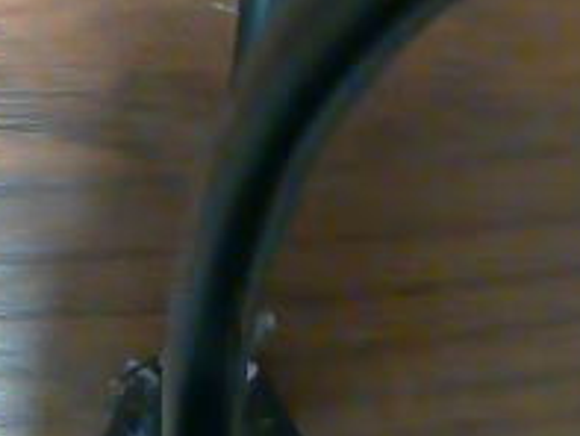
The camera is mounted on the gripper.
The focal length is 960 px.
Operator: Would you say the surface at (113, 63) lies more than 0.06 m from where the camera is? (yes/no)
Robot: Yes.
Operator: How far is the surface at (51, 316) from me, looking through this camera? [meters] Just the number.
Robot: 0.101
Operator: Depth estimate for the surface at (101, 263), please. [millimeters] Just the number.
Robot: 100
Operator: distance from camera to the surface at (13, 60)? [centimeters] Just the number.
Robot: 9.8
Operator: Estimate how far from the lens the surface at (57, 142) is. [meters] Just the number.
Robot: 0.099
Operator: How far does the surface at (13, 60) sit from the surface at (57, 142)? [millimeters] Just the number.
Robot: 10
